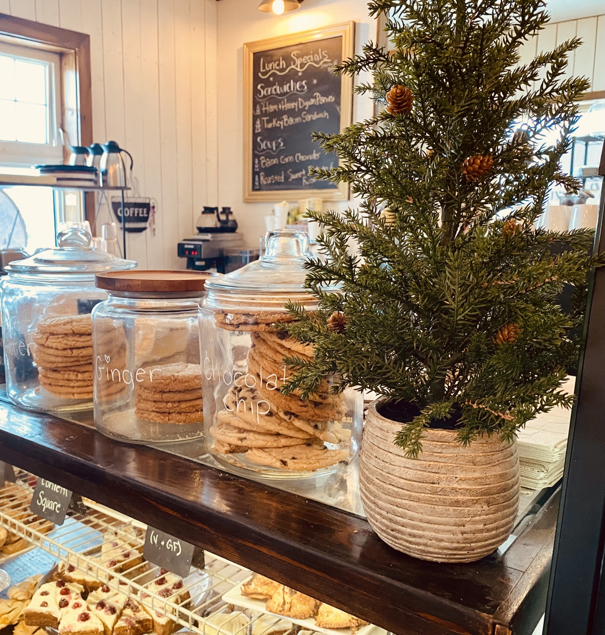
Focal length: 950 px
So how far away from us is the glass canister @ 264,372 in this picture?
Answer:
It's 4.2 feet away.
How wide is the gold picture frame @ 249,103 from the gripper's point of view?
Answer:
1.8 feet or so.
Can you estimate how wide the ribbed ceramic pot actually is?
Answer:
Maybe 0.6 feet.
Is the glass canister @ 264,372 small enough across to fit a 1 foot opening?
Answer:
Yes.
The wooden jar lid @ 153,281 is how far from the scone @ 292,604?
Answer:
~1.7 feet
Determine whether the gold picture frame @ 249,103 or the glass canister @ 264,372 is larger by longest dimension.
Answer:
The gold picture frame, at its longest.
